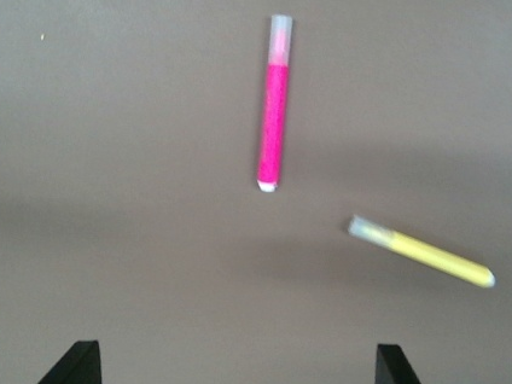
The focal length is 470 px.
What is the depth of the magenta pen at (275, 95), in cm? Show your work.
Actual size ~ 13.5 cm
Opposite edges: (267, 191), (282, 16)
Size in the image = sqrt((282 - 267)**2 + (191 - 16)**2) = 176 px
Depth = focal length * actual size / size in the image = 470 * 13.5 / 176 = 36.1 cm
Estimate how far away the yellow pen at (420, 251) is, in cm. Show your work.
Actual size ~ 13.8 cm
Opposite edges: (349, 223), (494, 281)
Size in the image = sqrt((494 - 349)**2 + (281 - 223)**2) = 156 px
Depth = focal length * actual size / size in the image = 470 * 13.8 / 156 = 41.6 cm
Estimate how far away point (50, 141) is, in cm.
37.1
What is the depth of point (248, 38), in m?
0.354
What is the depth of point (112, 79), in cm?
36.0
